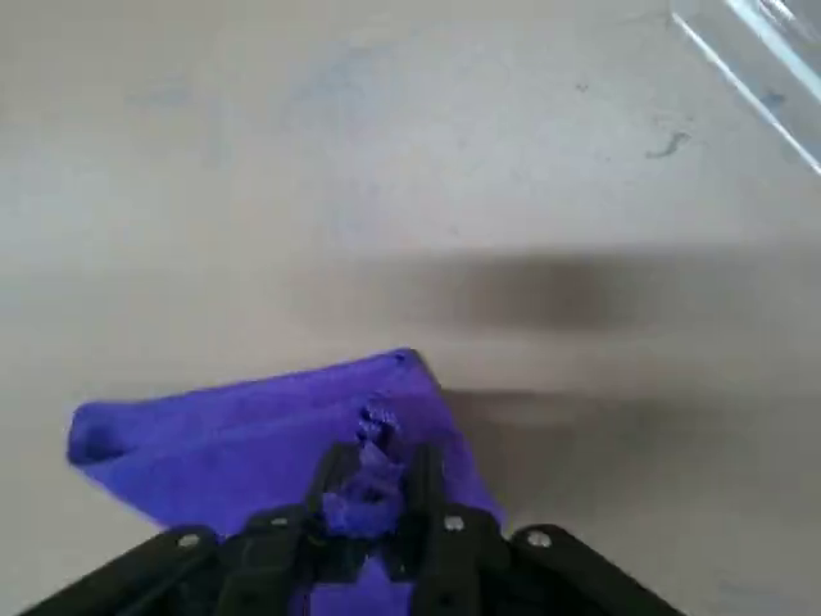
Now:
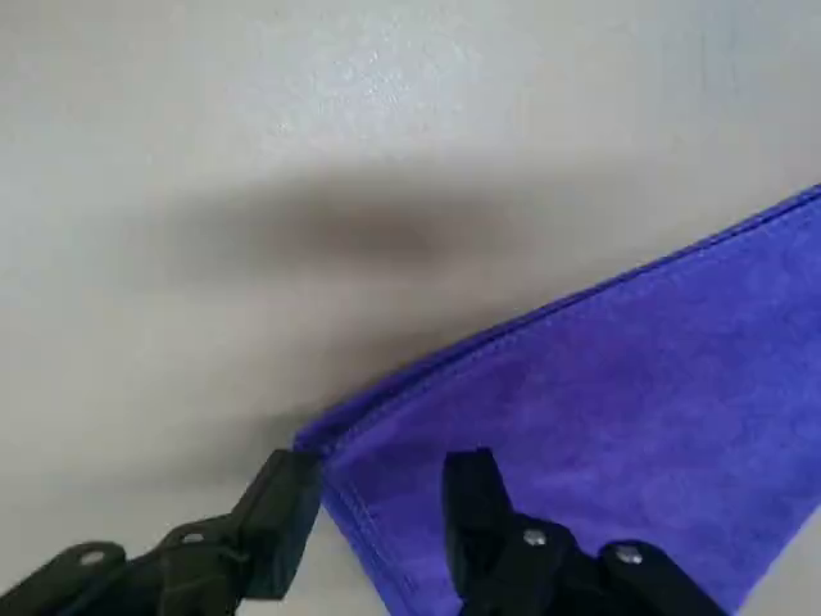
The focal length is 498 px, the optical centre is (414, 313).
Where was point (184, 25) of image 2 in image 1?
[38, 168]
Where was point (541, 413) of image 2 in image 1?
[227, 466]
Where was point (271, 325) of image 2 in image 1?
[71, 356]
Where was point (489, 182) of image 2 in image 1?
[196, 292]
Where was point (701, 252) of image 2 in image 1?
[334, 373]
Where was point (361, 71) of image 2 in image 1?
[125, 209]
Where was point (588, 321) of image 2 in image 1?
[255, 405]
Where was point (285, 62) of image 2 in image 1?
[87, 197]
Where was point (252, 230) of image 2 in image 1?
[64, 293]
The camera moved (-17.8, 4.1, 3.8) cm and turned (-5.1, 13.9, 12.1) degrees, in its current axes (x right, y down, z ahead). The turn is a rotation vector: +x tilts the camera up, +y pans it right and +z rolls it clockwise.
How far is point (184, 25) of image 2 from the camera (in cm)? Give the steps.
In image 1: (38, 168)
Lens distortion: small
Corrected for the turn = (38, 168) rotated by (5.1, -13.9, -12.1) degrees = (-254, 195)
Shift in x = -254 − 184 = -438 px
Pixels from centre = -254 − 414 = -668 px
Depth = (focal length × move right − pixels from centre × move ahead) ÷ shift = (498 × (-17.8) − (-668) × 3.8) ÷ (-438) = (-8864.4 − (-2538.4)) ÷ (-438) = -6326 ÷ (-438) = 14.4 cm
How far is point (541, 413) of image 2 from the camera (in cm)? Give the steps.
In image 1: (227, 466)
Lens distortion: small
Corrected for the turn = (227, 466) rotated by (5.1, -13.9, -12.1) degrees = (119, 487)
Shift in x = 119 − 541 = -422 px
Pixels from centre = 119 − 414 = -295 px
Depth = (focal length × move right − pixels from centre × move ahead) ÷ shift = (498 × (-17.8) − (-295) × 3.8) ÷ (-422) = (-8864.4 − (-1121)) ÷ (-422) = -7743.4 ÷ (-422) = 18.3 cm
